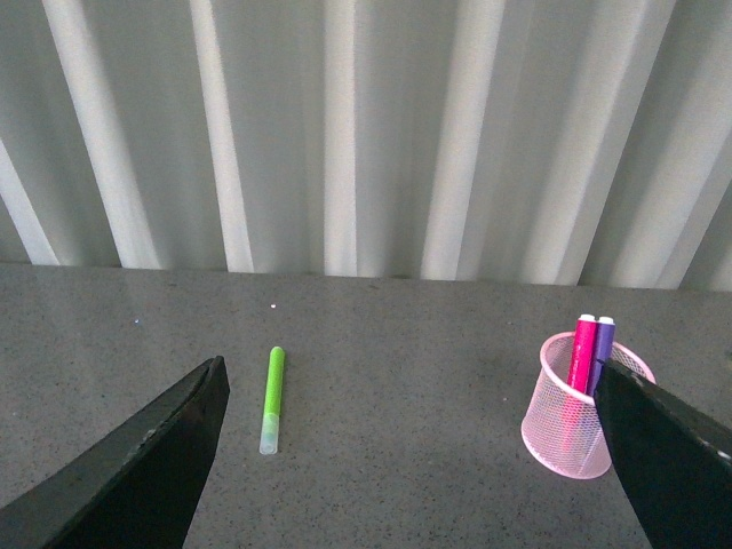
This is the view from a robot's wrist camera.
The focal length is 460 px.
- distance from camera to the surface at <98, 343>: 52.9 centimeters.
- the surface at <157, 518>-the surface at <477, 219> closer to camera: The surface at <157, 518>.
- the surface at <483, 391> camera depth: 48.6 centimeters.
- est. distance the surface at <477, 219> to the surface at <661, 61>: 28.6 centimeters.
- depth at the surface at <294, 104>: 58.5 centimeters.
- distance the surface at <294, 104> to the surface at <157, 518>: 57.9 centimeters.
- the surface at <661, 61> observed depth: 54.9 centimeters.
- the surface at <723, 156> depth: 55.8 centimeters.
